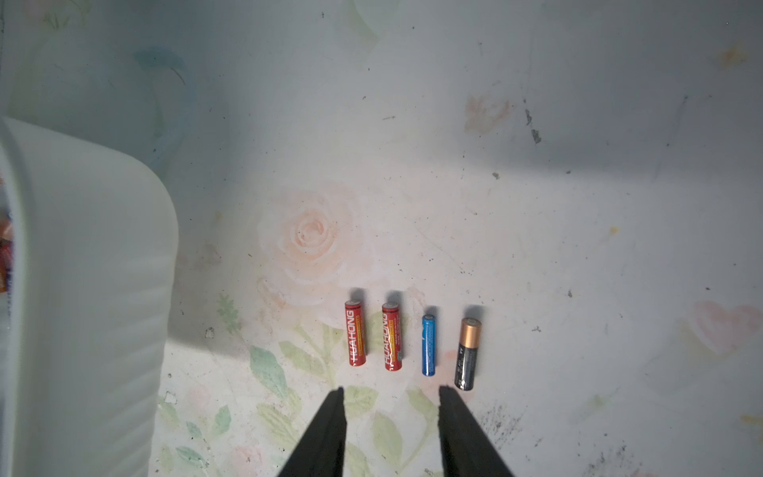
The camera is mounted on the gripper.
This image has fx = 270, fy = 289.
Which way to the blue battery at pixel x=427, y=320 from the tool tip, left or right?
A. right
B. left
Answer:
A. right
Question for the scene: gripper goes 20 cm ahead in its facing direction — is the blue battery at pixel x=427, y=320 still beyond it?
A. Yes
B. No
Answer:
B. No
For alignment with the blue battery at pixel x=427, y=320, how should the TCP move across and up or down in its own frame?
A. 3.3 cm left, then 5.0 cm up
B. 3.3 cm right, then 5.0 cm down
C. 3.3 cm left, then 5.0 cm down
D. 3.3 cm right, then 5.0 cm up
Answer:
B. 3.3 cm right, then 5.0 cm down
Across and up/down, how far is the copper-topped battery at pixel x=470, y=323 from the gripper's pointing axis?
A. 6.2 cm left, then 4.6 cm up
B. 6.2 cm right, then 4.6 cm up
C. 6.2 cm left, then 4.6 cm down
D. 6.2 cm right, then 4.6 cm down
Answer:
D. 6.2 cm right, then 4.6 cm down
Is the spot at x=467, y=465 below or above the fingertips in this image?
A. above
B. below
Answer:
B. below
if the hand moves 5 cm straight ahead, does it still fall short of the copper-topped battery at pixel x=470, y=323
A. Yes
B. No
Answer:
A. Yes
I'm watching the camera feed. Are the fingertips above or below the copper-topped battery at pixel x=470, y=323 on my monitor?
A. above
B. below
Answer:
B. below
